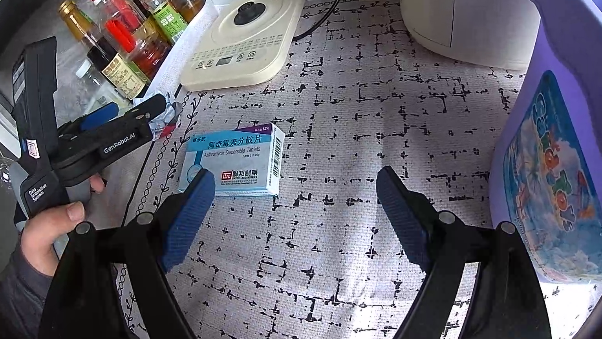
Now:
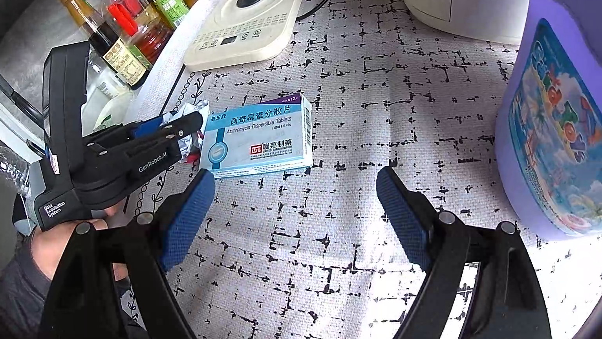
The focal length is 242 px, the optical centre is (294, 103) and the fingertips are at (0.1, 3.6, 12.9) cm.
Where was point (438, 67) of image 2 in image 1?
[435, 96]
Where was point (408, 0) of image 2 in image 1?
[407, 22]
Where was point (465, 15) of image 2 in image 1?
[467, 38]
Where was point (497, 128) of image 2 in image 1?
[493, 164]
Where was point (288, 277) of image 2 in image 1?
[274, 303]
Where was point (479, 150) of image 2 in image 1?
[472, 187]
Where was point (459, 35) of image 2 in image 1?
[460, 60]
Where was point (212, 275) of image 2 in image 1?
[203, 295]
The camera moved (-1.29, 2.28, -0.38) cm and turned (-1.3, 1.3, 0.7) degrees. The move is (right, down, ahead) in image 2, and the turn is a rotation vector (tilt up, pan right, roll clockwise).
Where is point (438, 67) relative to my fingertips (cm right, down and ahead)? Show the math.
Same point in image 1: (435, 96)
Lens distortion: too large to triangulate
Depth ≈ 20.8 cm
Right of the camera ≈ 14.3 cm
Down from the camera ≈ -3.6 cm
Offset = (right, down, depth) − fingertips = (14.3, -3.6, 20.8) − (0.1, 3.6, 12.9) = (14.2, -7.2, 7.9) cm
Between the fingers? no
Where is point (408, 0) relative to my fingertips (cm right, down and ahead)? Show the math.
Same point in image 1: (407, 22)
Lens distortion: too large to triangulate
Depth ≈ 23.7 cm
Right of the camera ≈ 13.1 cm
Down from the camera ≈ -11.9 cm
Offset = (right, down, depth) − fingertips = (13.1, -11.9, 23.7) − (0.1, 3.6, 12.9) = (13.0, -15.5, 10.8) cm
Between the fingers? no
